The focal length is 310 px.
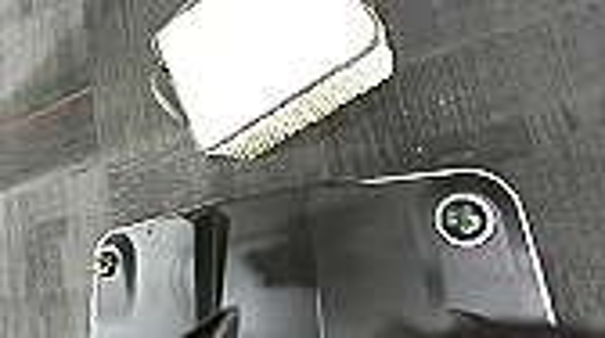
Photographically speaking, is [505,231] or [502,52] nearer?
[505,231]

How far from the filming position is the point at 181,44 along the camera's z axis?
621mm

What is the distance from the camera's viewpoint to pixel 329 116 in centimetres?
68.0

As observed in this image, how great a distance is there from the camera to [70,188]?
3.285 feet

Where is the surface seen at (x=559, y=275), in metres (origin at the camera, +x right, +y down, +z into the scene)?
(0.436, 0.170, 0.511)

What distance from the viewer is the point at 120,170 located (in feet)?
3.000

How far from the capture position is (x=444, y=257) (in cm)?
33.0

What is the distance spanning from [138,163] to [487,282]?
86.6cm

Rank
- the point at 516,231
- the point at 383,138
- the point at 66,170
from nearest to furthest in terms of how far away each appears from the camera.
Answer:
the point at 516,231, the point at 383,138, the point at 66,170

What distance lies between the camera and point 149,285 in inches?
19.53

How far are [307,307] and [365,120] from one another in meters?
0.392

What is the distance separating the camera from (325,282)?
0.380m

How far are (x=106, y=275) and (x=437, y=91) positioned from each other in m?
0.677

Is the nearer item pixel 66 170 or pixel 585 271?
pixel 585 271

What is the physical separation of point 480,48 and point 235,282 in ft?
1.932

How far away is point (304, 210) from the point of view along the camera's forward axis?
45.7 cm

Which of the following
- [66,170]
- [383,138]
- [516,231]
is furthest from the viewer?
[66,170]

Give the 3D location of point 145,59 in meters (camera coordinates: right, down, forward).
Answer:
(-0.423, -0.322, 0.896)

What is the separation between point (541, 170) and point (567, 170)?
0.111ft

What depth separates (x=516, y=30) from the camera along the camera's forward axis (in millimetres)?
550

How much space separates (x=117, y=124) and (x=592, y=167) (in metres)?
1.098

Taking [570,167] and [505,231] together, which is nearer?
[505,231]

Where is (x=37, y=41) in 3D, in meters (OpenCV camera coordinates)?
(-0.908, -0.464, 1.108)
